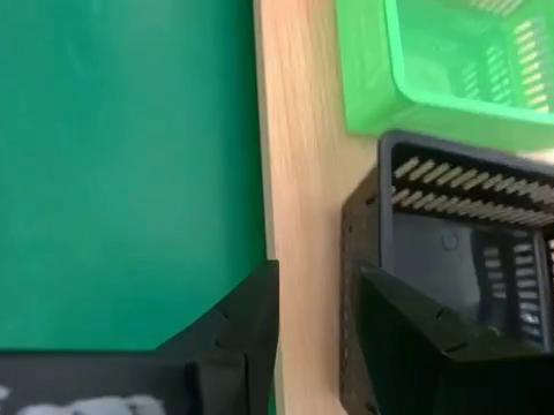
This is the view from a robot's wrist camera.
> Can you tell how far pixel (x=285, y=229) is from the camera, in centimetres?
around 16.2 centimetres
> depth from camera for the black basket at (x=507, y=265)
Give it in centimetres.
around 20.0 centimetres
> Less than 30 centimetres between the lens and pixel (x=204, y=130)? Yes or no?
yes
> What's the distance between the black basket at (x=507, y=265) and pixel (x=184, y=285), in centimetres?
around 17.1 centimetres
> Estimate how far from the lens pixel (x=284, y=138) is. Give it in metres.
around 0.171 metres
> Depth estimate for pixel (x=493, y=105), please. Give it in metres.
around 0.142 metres
